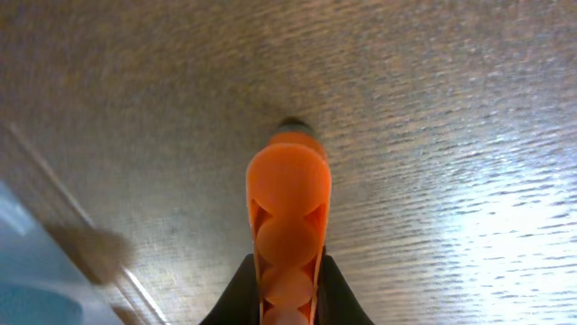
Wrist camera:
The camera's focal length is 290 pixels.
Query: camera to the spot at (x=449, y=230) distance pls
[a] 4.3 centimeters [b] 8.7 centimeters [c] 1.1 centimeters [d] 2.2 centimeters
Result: b
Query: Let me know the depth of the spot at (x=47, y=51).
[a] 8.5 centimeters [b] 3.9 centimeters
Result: a
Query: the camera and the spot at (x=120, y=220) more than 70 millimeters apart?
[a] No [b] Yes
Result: b
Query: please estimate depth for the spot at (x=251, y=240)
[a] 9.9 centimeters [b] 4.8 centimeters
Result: a
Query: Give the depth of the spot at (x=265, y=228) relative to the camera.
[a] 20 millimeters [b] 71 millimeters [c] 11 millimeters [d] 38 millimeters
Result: b
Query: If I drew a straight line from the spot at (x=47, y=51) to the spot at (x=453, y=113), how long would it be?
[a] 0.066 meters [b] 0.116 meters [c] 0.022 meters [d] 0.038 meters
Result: b
